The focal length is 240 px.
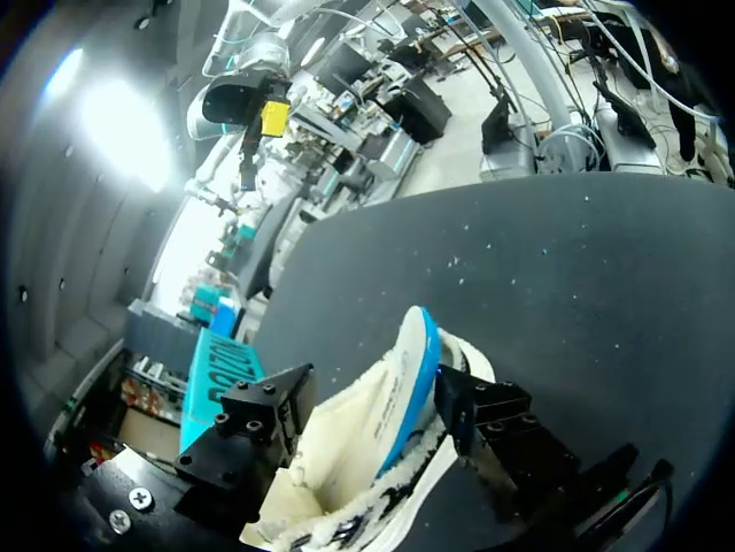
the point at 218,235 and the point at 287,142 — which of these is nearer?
the point at 218,235

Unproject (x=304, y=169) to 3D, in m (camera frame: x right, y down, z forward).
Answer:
(-1.290, -2.028, 3.794)

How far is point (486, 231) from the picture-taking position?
0.207 metres

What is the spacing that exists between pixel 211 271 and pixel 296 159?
12.310ft

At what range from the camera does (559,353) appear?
0.393 feet

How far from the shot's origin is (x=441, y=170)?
1.630m

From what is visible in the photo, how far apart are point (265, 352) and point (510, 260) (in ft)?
1.726

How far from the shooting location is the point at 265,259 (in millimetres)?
1166

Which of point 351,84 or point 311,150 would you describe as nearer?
point 351,84

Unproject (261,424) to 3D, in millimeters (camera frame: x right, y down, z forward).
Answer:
(-39, 47, 65)

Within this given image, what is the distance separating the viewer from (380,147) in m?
1.783

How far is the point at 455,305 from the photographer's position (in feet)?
0.660

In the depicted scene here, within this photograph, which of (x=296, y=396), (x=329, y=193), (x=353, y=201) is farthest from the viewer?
(x=329, y=193)

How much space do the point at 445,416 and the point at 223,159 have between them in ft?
5.029

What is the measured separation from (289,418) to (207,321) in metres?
1.980

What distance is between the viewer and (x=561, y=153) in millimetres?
674

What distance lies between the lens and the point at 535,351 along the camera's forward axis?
0.134 metres

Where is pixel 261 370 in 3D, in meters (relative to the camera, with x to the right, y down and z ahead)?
(-0.257, 0.189, 0.465)

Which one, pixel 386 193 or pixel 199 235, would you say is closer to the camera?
pixel 386 193

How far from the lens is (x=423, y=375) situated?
0.103 meters

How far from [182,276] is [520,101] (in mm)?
6819

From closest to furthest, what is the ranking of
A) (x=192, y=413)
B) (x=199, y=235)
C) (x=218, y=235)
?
(x=192, y=413) < (x=218, y=235) < (x=199, y=235)

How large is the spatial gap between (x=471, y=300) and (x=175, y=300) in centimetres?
689.4
